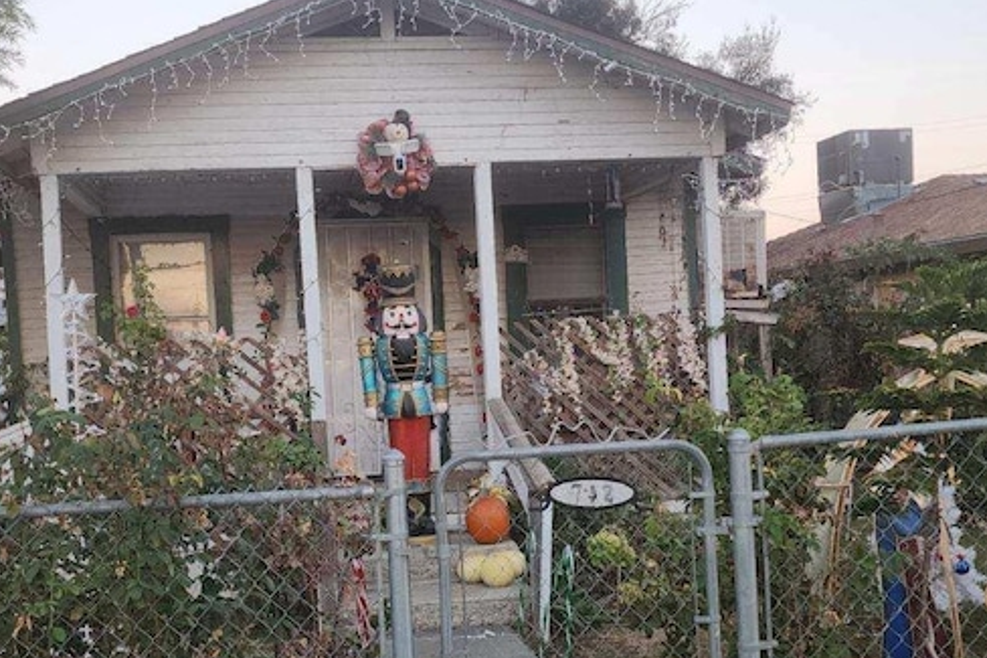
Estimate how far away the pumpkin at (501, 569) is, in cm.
617.2
